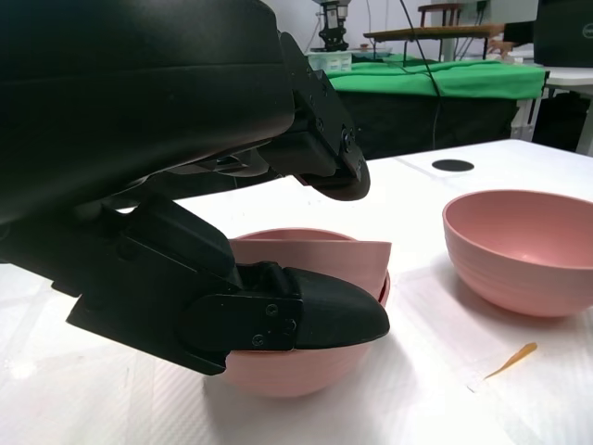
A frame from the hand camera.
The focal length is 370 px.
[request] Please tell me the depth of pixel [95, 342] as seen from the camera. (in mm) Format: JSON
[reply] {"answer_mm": 253}
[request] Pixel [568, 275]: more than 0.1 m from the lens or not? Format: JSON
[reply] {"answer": true}
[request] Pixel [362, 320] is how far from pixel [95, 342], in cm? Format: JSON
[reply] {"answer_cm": 22}
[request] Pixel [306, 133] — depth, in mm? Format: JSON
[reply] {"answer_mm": 112}
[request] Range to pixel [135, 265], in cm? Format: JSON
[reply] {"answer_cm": 8}
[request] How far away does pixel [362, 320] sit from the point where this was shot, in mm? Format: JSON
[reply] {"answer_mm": 113}
